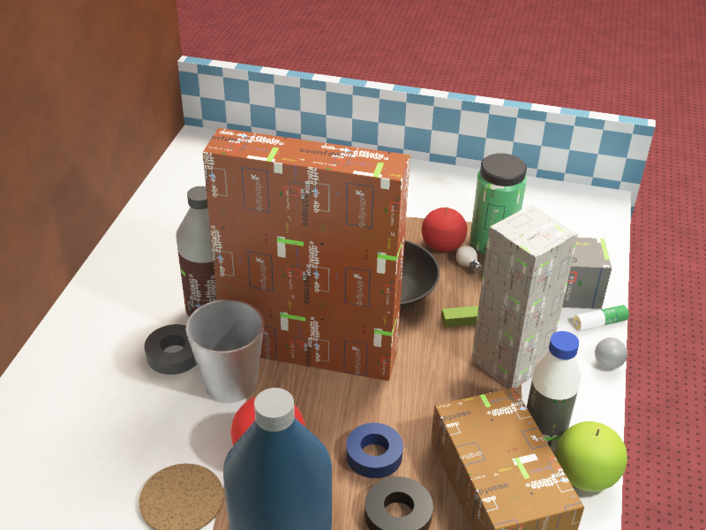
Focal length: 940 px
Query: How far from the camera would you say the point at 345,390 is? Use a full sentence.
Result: The distance between the lens and the point at 345,390 is 44.9 in.
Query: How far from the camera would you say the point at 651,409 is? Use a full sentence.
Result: The distance between the lens and the point at 651,409 is 90.4 in.
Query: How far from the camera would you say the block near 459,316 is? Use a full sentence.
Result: The distance between the lens and the block near 459,316 is 48.1 in.
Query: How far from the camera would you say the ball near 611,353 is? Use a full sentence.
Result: The distance between the lens and the ball near 611,353 is 45.3 in.
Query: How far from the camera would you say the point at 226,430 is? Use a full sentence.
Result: The distance between the lens and the point at 226,430 is 42.9 in.
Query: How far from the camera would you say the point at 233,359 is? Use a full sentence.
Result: The distance between the lens and the point at 233,359 is 41.8 in.
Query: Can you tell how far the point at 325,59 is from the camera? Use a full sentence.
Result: The point at 325,59 is at a depth of 143.3 in.
